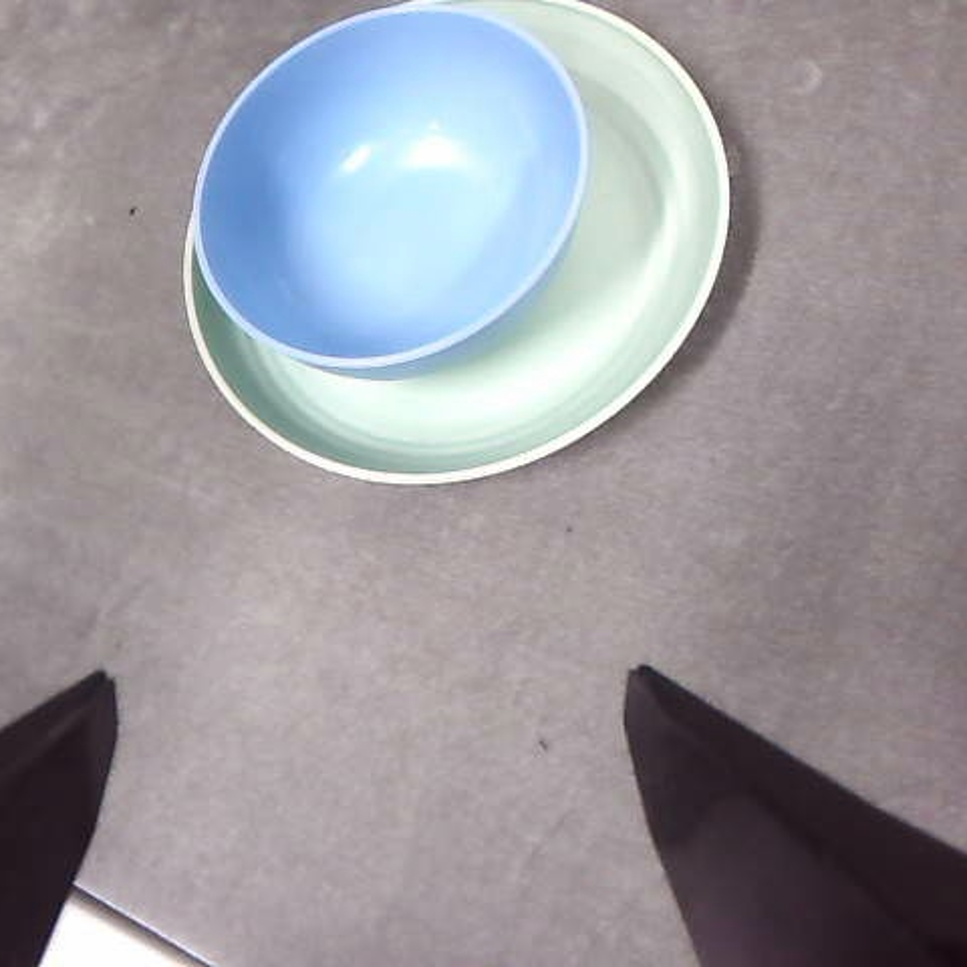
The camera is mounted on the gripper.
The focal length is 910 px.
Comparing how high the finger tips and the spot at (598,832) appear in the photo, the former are higher.
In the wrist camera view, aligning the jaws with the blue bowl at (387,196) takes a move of 0.007m right and 0.046m up.
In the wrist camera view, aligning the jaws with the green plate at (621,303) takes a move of 0.091m right and 0.013m up.
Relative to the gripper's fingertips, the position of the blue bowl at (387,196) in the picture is higher.
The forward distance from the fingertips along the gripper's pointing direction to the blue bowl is 0.290m.
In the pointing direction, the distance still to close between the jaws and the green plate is 0.228m.
